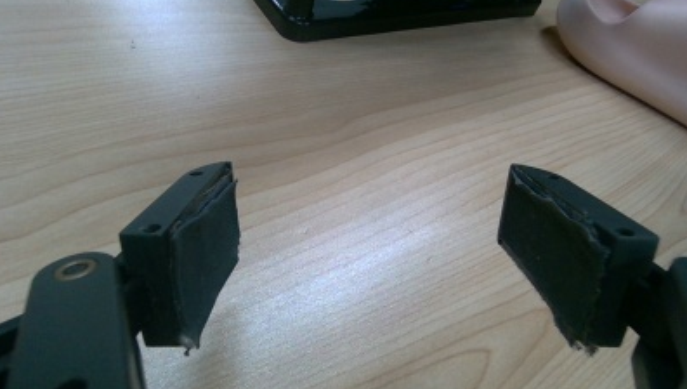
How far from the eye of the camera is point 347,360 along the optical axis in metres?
0.13

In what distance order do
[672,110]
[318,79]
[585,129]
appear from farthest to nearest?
[672,110], [585,129], [318,79]

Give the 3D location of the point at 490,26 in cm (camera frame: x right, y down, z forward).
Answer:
(12.3, -14.1, 31.5)

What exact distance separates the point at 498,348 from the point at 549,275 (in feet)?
0.23

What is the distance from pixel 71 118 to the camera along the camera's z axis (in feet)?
0.53

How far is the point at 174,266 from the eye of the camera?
0.07m

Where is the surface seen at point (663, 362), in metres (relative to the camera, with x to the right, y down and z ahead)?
(0.056, 0.029, 0.065)

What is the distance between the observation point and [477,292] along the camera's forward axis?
0.16m

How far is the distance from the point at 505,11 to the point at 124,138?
31.8 cm

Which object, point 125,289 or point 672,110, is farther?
point 672,110

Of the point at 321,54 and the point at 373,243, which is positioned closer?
the point at 373,243

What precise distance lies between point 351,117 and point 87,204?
0.417 feet

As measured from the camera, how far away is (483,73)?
0.27m

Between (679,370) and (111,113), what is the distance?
0.20 meters

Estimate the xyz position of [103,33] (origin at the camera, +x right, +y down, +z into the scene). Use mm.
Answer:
(-125, -84, 196)

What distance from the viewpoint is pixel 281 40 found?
23.0cm

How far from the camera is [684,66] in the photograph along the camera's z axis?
271 mm

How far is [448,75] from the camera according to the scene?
0.25m

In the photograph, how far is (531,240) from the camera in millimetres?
93

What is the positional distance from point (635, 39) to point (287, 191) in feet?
0.96

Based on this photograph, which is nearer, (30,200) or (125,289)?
(125,289)

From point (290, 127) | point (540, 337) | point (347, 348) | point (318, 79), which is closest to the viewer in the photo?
point (347, 348)

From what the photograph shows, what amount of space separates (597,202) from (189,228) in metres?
0.09
